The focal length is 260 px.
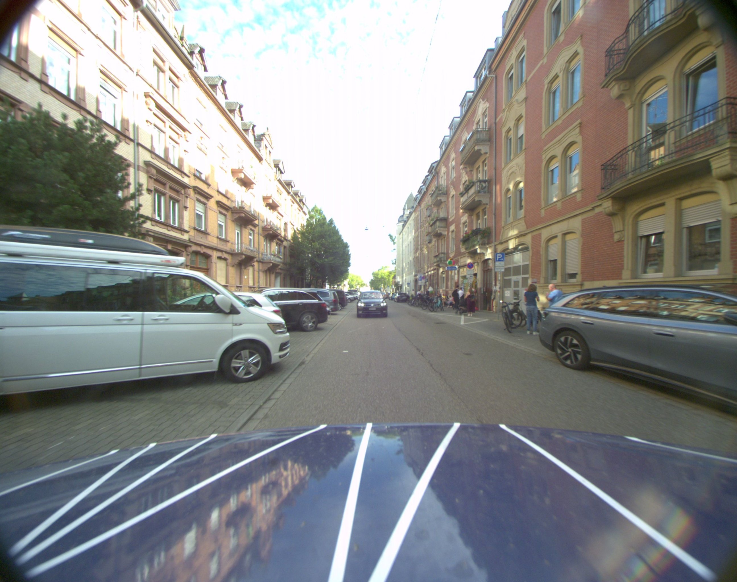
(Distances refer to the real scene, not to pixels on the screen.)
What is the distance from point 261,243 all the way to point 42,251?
26.5m

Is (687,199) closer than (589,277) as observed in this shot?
Yes

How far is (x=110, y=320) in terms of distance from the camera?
11.4 ft

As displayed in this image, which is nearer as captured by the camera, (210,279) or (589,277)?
(589,277)

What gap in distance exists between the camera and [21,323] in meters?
2.99

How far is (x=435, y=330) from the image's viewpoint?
1069 centimetres

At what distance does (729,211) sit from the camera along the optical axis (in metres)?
5.74

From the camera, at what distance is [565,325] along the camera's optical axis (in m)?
4.95

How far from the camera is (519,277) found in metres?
14.4

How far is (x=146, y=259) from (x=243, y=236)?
75.0 feet

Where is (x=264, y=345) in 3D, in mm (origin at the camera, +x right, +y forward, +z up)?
(-1832, 4471, -896)

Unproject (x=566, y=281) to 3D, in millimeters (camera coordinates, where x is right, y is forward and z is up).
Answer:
(8284, 10902, 534)

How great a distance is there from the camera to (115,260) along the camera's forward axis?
378 cm

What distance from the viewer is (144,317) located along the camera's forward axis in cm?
362

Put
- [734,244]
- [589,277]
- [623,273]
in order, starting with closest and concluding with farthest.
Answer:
[734,244]
[623,273]
[589,277]

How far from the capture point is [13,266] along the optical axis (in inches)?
120

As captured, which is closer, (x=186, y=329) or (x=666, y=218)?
(x=186, y=329)

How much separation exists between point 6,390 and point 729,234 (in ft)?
41.6

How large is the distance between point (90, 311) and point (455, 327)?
1113cm

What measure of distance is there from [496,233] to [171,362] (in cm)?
1750

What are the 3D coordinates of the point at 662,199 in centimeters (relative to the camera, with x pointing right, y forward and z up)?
(802, 710, 258)

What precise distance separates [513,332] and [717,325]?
241 inches

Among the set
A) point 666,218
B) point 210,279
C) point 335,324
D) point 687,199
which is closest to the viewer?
point 687,199
